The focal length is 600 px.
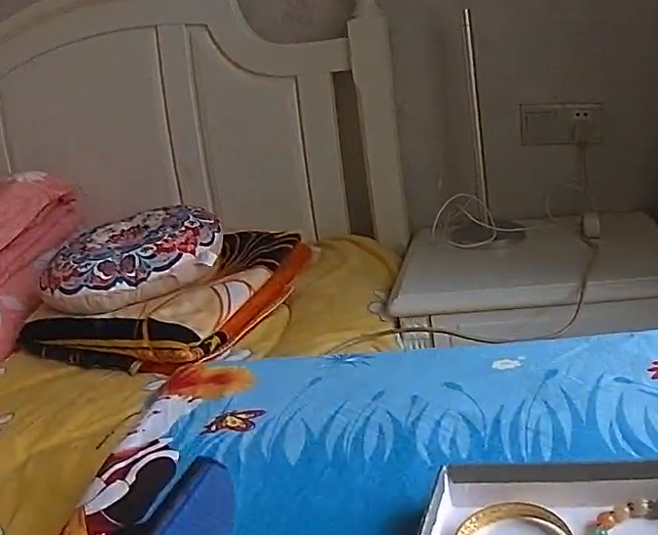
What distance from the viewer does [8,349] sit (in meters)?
1.09

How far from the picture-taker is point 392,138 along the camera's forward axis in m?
1.23

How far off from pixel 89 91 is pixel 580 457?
1389 millimetres

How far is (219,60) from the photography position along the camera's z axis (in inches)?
49.73

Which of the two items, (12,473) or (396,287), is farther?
(396,287)

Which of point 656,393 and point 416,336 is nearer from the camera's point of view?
point 656,393

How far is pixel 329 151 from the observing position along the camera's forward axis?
1.28 metres

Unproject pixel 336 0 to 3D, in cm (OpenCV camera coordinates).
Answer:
(-0.8, -55.7, 118.6)

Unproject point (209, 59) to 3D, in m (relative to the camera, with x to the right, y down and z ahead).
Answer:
(-0.281, -0.452, 1.267)

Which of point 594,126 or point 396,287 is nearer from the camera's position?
point 396,287

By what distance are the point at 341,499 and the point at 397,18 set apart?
106.2 centimetres

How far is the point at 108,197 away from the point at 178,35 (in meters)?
0.43

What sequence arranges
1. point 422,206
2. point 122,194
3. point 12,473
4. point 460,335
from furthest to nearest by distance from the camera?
1. point 122,194
2. point 422,206
3. point 460,335
4. point 12,473

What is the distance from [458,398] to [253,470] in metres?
0.15

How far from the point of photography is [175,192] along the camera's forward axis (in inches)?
54.77

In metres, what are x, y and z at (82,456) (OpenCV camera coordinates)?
(-0.333, 0.233, 0.715)

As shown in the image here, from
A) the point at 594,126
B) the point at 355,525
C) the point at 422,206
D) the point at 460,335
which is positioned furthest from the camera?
the point at 422,206

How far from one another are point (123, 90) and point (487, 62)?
0.83 meters

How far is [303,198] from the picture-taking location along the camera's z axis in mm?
1324

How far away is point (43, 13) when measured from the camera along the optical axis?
1.31 metres

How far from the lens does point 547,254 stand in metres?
1.03

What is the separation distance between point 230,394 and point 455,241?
2.620ft

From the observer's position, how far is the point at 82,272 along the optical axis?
3.225ft
